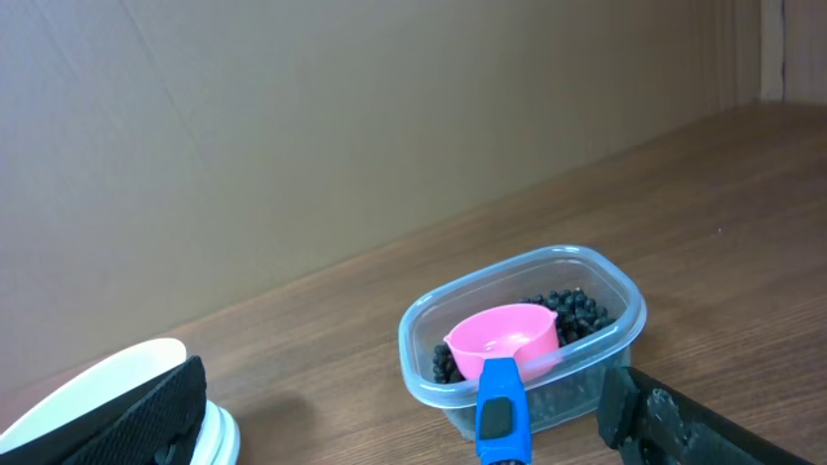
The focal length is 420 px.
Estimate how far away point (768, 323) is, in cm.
28.9
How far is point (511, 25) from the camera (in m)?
0.54
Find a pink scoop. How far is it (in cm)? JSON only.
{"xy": [512, 330], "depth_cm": 29.3}
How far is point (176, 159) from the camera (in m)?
0.56
